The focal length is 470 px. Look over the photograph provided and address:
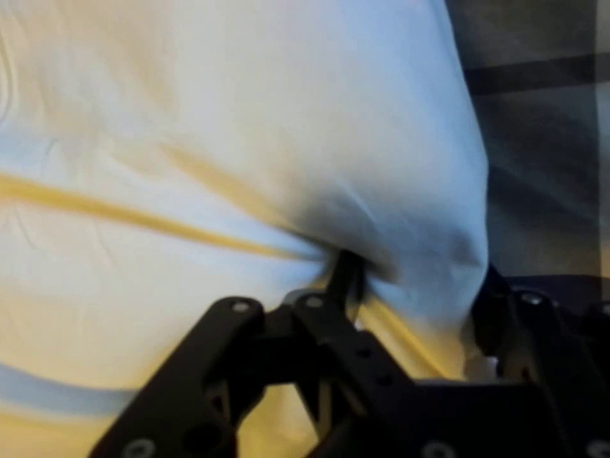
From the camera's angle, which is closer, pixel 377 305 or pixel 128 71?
pixel 377 305

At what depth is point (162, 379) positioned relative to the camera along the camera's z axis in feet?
0.313

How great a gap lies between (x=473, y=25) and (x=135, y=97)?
0.131 metres

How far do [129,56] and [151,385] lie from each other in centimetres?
14.1

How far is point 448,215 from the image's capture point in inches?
5.98

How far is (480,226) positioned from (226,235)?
0.094 metres

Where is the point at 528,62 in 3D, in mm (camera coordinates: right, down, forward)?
(78, -58, 160)

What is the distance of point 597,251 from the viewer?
0.558ft

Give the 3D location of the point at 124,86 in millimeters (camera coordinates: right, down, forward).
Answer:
(-72, -57, 189)

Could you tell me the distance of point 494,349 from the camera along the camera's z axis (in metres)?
0.148

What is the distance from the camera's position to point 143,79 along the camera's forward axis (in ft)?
0.609

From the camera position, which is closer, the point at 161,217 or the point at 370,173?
the point at 370,173

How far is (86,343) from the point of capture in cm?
20.7

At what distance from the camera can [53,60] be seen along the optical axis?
0.199 m

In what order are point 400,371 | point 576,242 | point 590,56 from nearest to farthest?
point 400,371
point 590,56
point 576,242

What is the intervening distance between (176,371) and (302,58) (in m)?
0.115

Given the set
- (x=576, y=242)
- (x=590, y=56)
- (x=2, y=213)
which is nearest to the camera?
(x=590, y=56)

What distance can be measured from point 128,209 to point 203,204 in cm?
3.3

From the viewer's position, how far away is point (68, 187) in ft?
0.658

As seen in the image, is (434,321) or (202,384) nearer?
(202,384)

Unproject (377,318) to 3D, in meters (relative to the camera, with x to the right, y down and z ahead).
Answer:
(0.026, 0.032, 0.165)

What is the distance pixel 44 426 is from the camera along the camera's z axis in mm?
221
